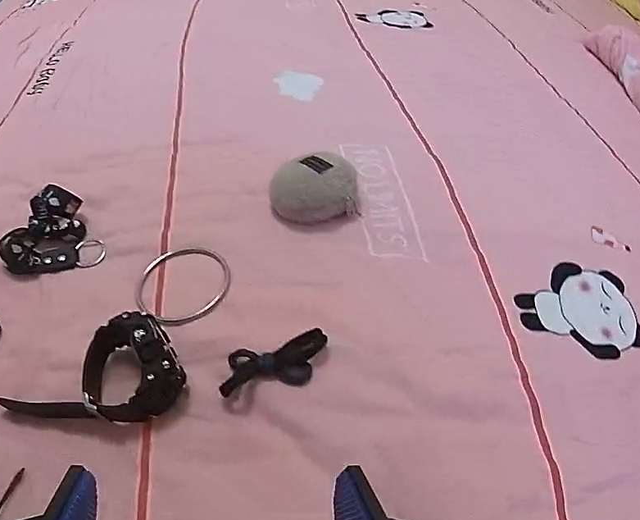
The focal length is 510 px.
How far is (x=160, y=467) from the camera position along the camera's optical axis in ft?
0.878

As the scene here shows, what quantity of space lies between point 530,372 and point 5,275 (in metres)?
0.429

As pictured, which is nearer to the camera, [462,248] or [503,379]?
[503,379]

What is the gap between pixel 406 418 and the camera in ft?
0.970

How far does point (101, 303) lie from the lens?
359mm

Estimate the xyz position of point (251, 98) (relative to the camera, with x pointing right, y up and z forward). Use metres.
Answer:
(-0.072, 0.192, 0.570)

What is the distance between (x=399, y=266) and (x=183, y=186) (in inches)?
8.26

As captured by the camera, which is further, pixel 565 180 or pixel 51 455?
pixel 565 180

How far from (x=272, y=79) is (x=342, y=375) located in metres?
0.421

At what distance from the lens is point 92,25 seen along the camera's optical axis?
819 millimetres

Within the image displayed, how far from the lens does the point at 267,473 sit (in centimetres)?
26.9

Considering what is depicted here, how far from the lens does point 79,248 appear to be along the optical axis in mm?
401

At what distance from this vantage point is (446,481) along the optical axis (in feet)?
0.878

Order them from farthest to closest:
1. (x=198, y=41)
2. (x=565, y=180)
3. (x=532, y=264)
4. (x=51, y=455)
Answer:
1. (x=198, y=41)
2. (x=565, y=180)
3. (x=532, y=264)
4. (x=51, y=455)

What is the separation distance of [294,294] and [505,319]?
0.512 ft

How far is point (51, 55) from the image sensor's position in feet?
2.408

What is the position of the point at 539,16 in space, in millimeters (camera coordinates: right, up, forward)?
(459, 502, 867)

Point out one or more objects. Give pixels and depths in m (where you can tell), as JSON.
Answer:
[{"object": "grey pouch", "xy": [315, 189], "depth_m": 0.394}, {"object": "watch", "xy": [135, 370]}]
